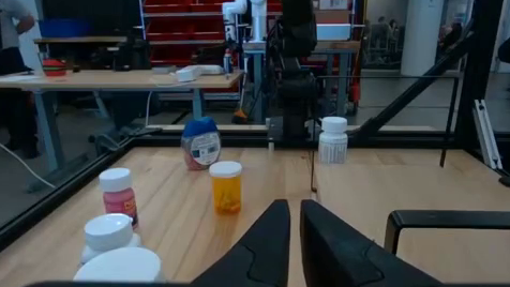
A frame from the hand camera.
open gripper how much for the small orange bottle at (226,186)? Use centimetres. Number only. 4.0
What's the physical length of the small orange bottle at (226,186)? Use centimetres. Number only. 7.5
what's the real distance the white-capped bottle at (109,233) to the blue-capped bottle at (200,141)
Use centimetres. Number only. 34.8
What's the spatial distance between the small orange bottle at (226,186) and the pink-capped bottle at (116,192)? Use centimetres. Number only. 14.1
